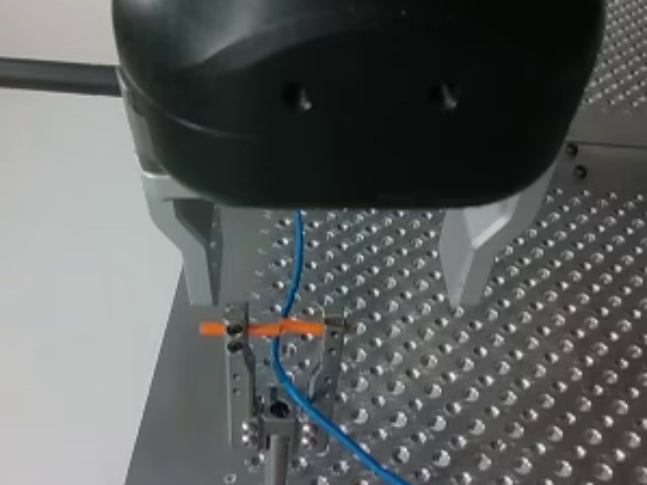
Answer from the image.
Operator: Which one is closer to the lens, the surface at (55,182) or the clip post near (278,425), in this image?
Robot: the clip post near (278,425)
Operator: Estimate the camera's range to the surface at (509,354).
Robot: ~38.7 centimetres
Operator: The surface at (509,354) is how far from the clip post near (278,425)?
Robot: ~22.3 centimetres
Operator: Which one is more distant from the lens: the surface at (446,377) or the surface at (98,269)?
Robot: the surface at (98,269)
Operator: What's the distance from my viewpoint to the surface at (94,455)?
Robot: ~32.6 centimetres
